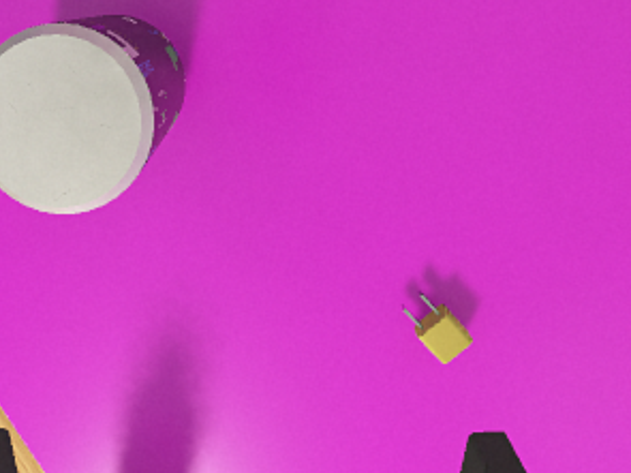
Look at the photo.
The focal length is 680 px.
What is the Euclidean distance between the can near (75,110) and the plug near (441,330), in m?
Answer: 0.24
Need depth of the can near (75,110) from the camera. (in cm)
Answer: 23
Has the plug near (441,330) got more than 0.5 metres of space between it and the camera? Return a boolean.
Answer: false
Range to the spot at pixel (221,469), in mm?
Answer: 426
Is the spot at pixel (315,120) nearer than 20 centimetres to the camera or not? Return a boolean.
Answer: false
